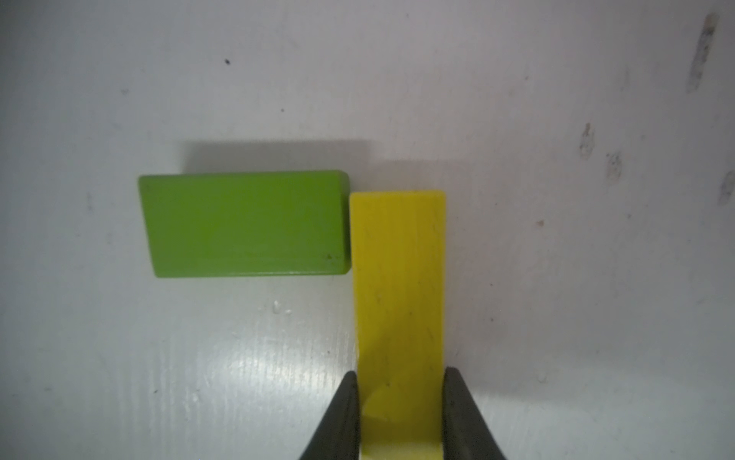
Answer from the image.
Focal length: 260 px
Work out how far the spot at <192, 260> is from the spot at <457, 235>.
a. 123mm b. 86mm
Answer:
b
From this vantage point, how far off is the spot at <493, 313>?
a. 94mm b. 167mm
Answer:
a
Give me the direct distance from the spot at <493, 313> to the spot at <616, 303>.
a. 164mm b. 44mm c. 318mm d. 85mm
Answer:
b
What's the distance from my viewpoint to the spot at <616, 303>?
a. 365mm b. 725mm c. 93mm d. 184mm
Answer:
c
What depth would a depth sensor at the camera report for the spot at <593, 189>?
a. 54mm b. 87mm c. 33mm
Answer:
b
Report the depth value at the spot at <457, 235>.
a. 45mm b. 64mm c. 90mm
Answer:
c
